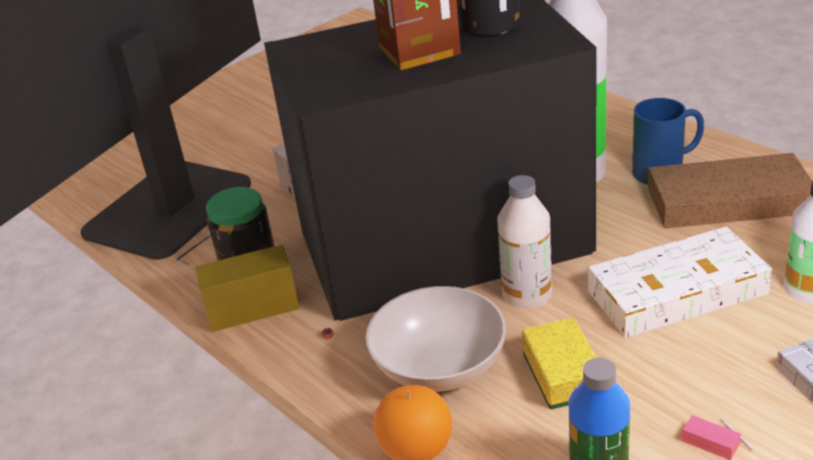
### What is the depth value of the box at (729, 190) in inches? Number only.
51.7

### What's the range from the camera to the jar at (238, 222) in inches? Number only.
50.1

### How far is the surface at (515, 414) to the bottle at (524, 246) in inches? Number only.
7.8

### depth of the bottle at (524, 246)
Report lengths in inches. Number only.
45.8

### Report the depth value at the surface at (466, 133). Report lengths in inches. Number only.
44.9

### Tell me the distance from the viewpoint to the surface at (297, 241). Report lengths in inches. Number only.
54.5

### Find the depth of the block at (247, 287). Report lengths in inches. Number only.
48.1

